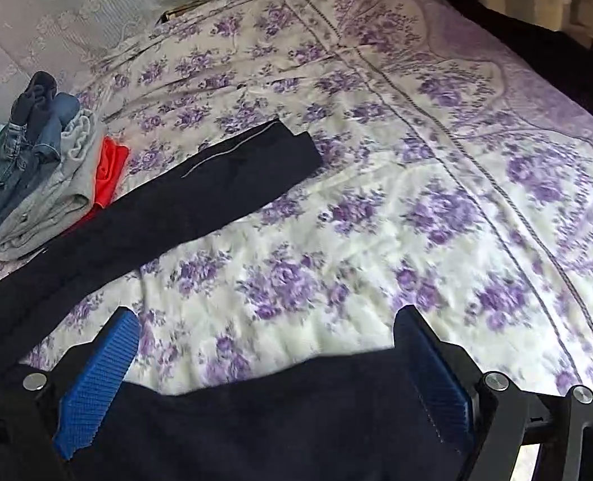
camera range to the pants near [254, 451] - 8 inches
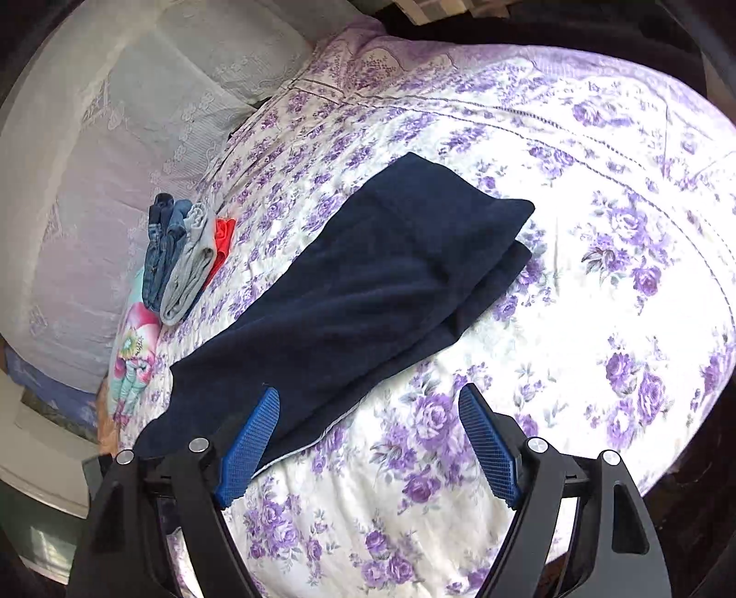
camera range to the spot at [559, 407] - 4 inches
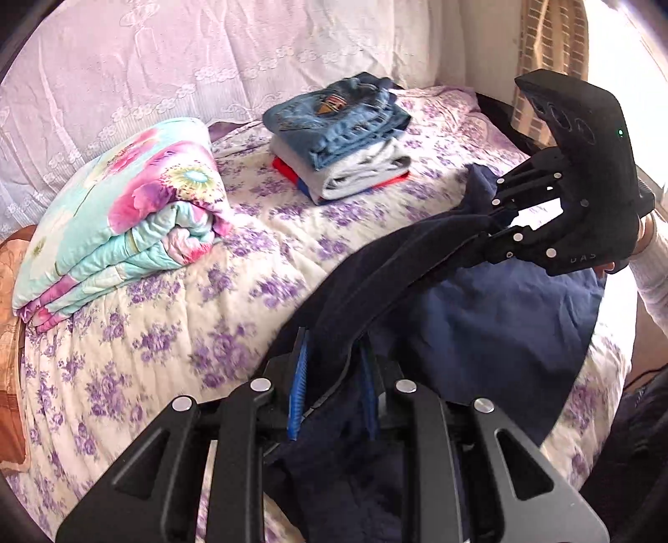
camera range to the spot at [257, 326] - 9 inches
